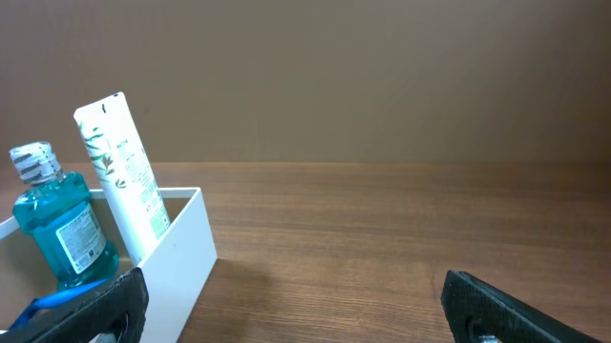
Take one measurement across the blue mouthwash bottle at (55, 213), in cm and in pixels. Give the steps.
True span ≈ 15.1 cm
Endpoints: (25, 145), (87, 282)
Span in pixels = √((87 − 25)² + (282 − 145)²) = 150 px
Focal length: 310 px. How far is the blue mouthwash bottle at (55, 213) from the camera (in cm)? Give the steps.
Distance from the camera = focal length × true span / span in pixels = 310 × 15.1 / 150 = 31.2 cm
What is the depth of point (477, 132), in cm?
57.2
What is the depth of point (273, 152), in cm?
65.2
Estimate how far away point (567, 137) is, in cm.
55.2
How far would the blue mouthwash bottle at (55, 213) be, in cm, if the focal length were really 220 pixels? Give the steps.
Distance from the camera = focal length × true span / span in pixels = 220 × 15.1 / 150 = 22.1 cm
